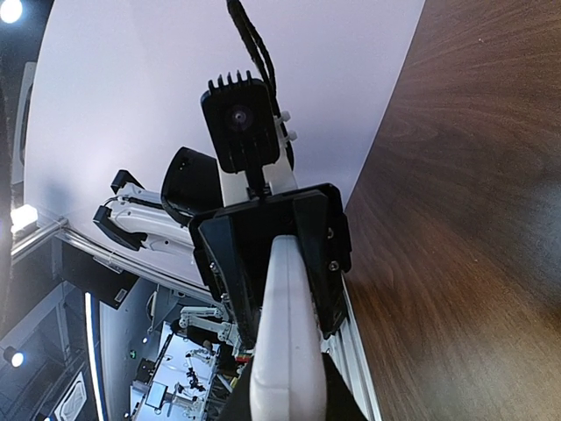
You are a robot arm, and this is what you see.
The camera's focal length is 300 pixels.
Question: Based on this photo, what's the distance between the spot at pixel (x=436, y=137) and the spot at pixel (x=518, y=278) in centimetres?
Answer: 22.9cm

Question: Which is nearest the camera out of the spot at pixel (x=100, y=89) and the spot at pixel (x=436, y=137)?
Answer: The spot at pixel (x=436, y=137)

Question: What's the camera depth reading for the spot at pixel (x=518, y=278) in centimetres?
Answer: 16.2cm

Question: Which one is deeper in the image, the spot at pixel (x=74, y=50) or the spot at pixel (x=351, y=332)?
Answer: The spot at pixel (x=74, y=50)

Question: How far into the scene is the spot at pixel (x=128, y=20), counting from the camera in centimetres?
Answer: 56.1cm

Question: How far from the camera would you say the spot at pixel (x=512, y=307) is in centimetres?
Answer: 15.8cm

